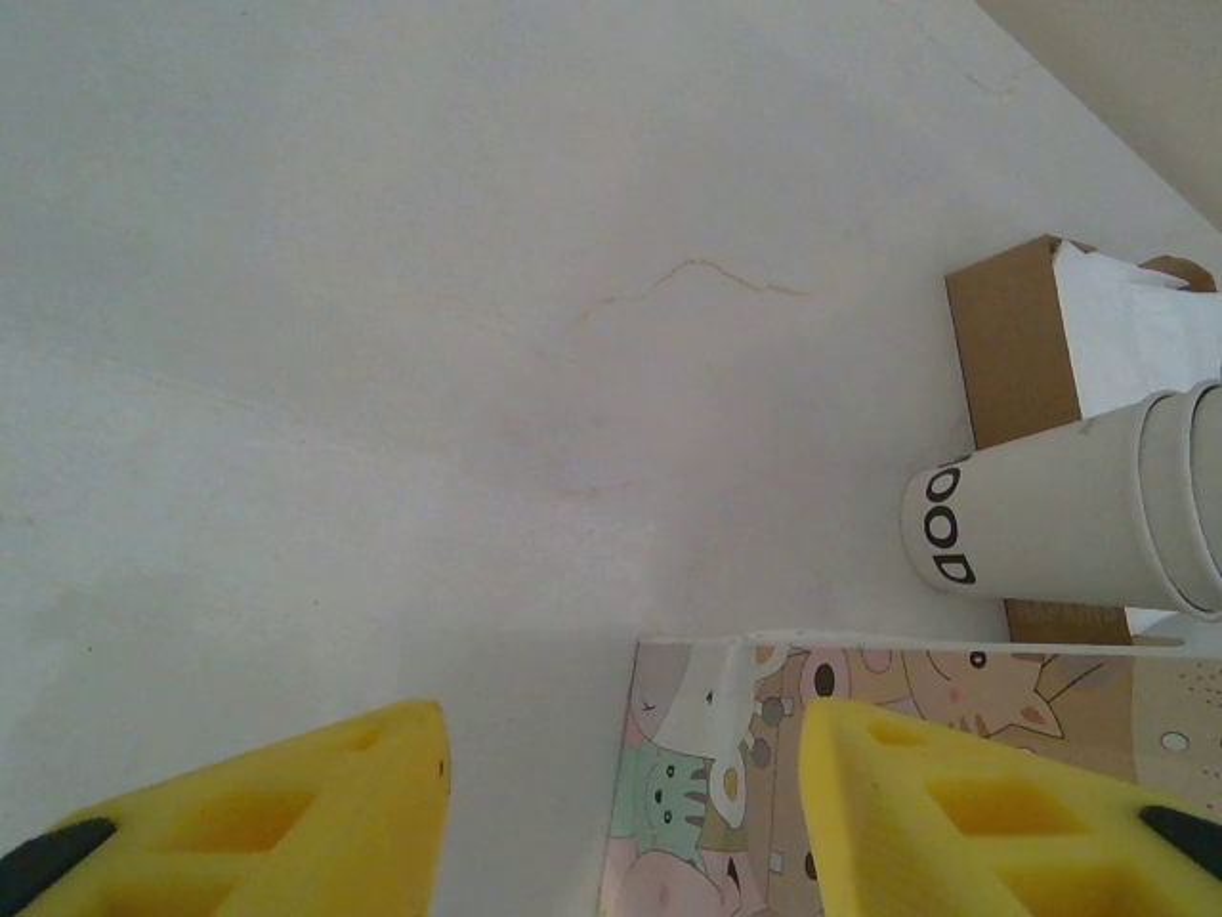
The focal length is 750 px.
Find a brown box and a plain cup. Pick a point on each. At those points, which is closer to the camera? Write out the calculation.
Brown box: at (1020, 383), depth ≈ 38.2 cm
Plain cup: at (1037, 516), depth ≈ 29.9 cm
Comparison: 29.9 < 38.2
Answer: plain cup
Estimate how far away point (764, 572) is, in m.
0.308
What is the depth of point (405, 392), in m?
0.240
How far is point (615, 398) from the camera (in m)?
0.283
